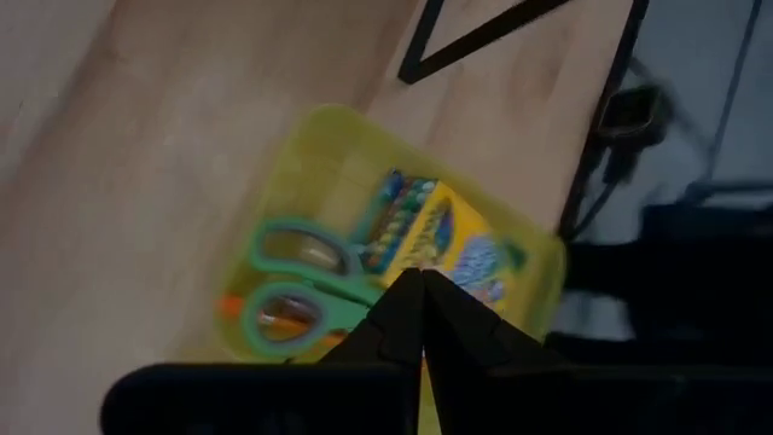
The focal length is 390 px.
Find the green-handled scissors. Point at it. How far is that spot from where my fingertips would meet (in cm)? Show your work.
Where the fingertips would meet: at (425, 290), depth ≈ 11.0 cm
Green-handled scissors: at (336, 295), depth ≈ 23.1 cm
Ahead = object depth − fingertip depth = 23.1 − 11.0 = 12.1 cm
Right of the fingertips ≈ -4.1 cm
Down from the fingertips ≈ 2.4 cm
Total distance = √(ahead² + right² + down²) = √(12.1² + (-4.1)² + 2.4²) = 13.0 cm
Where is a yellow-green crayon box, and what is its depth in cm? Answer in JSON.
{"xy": [452, 245], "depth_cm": 25.5}
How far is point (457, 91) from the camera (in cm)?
28.9
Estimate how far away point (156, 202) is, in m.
0.202
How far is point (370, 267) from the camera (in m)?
0.243
